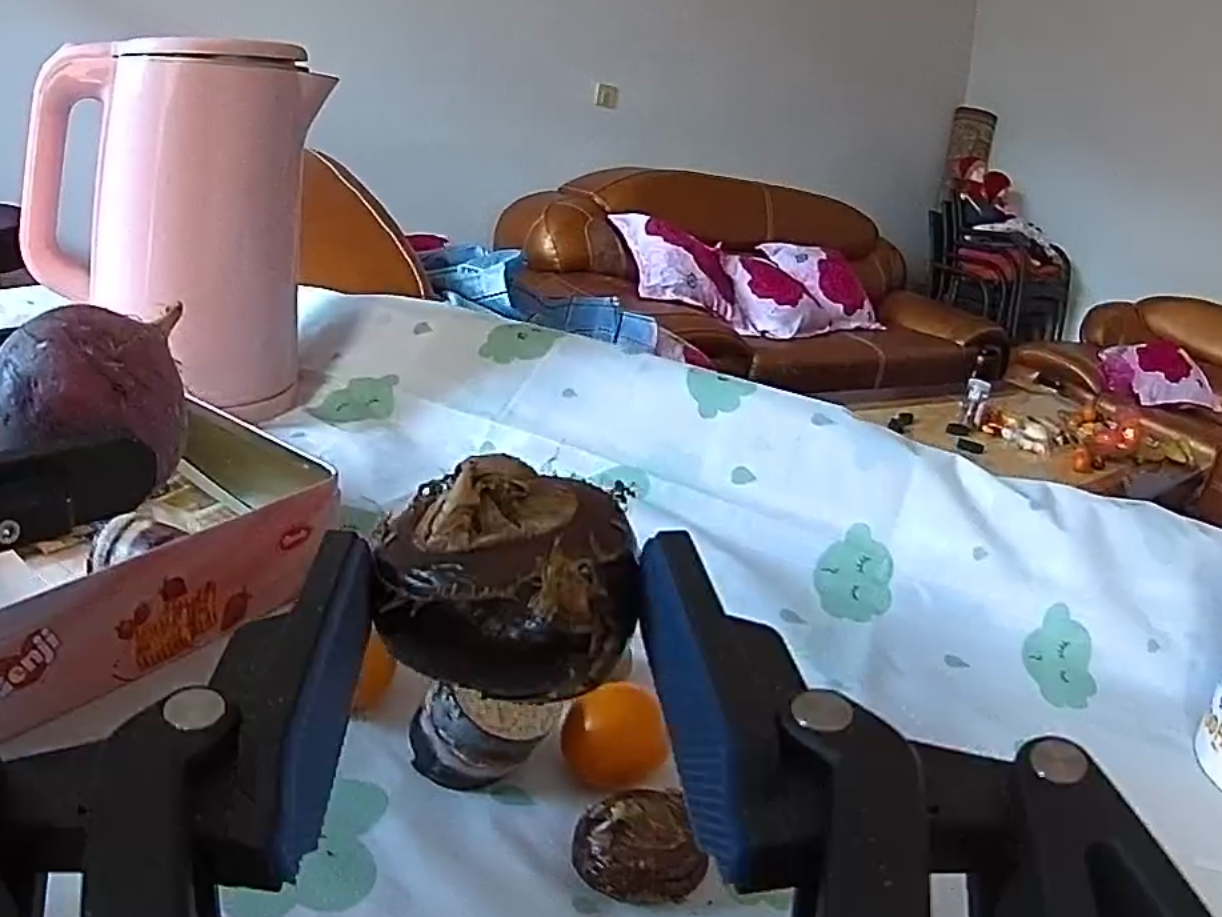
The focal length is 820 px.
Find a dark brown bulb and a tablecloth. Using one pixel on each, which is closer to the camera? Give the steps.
Dark brown bulb: at (508, 584), depth ≈ 10.8 cm
Tablecloth: at (958, 624), depth ≈ 33.9 cm
Depths: 10.8 < 33.9
Closer to the camera: dark brown bulb
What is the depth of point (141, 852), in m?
0.054
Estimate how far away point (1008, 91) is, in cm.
380.1
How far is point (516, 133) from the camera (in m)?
2.876
